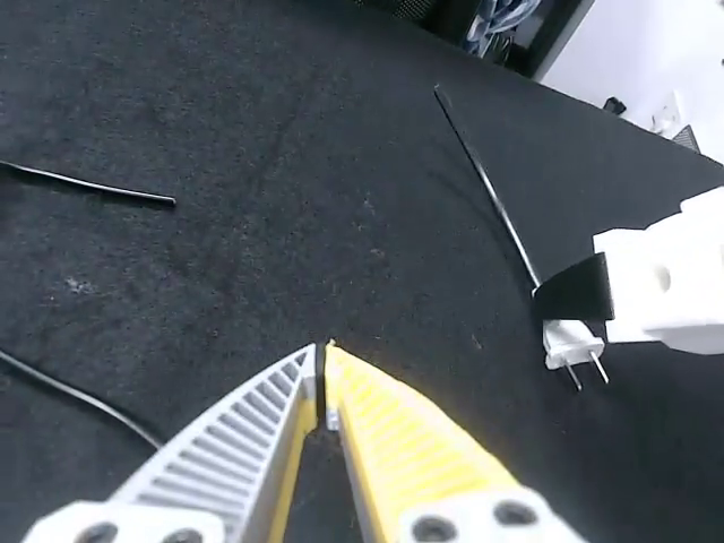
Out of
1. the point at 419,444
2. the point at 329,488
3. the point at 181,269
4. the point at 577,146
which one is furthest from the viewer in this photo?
the point at 577,146

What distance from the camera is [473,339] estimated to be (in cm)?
23.9

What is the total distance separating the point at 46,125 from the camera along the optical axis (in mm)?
236

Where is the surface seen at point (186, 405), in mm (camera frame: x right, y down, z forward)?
(-58, 50, 184)

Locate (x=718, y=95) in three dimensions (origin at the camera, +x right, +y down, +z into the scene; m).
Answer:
(0.819, -0.377, 1.135)

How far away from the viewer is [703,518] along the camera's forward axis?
223 mm

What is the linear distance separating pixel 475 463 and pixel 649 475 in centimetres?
18.6

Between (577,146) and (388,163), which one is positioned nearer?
(388,163)

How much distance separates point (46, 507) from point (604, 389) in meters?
0.232

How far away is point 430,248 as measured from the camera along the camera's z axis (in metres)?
0.264

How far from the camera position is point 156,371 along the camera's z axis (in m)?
0.188

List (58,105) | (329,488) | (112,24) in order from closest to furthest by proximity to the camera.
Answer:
(329,488) < (58,105) < (112,24)

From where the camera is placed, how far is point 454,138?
325 mm

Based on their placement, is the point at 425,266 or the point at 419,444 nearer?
the point at 419,444

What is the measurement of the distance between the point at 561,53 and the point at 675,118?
42.4 cm

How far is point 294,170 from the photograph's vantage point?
267mm

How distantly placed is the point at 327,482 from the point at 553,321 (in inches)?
5.10

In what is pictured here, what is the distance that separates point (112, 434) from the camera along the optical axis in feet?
0.563

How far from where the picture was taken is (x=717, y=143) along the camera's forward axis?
1.088m

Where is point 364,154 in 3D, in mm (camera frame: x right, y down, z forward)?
(9, -63, 291)

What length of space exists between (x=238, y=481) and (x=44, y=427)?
117 millimetres

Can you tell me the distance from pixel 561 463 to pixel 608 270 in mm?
88

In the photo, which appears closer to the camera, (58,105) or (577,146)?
(58,105)
